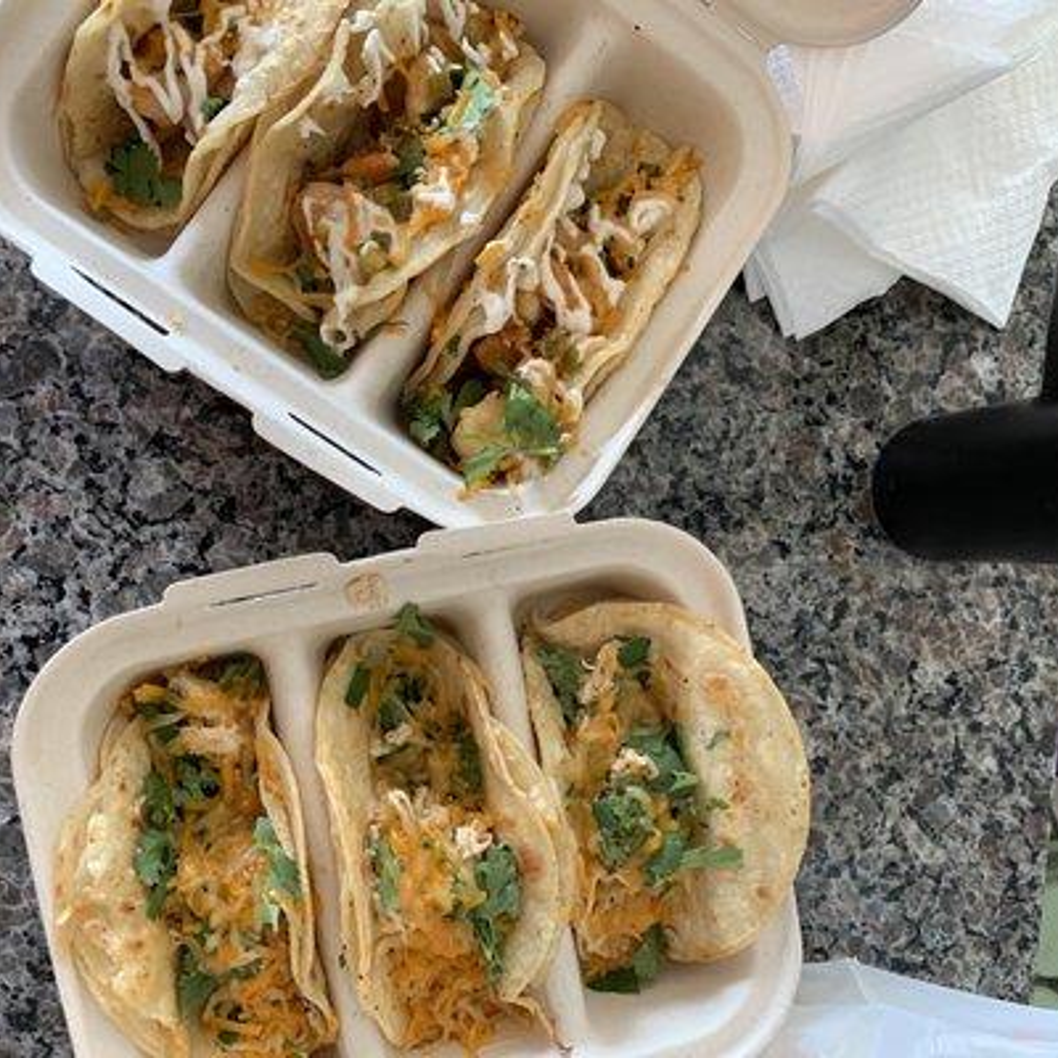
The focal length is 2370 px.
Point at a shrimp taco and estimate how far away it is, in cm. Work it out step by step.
Position in the image: (435, 839)
Edge pixels: (398, 617), (477, 1046)
Size in the image = sqrt((477 - 398)^2 + (1046 - 617)^2) = 436 px
Real size ≈ 12.9 cm
Depth = focal length * real size / size in the image = 2370 * 12.9 / 436 = 70.1 cm
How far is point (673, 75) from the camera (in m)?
0.738
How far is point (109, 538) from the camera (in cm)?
77.4
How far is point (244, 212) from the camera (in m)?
0.698
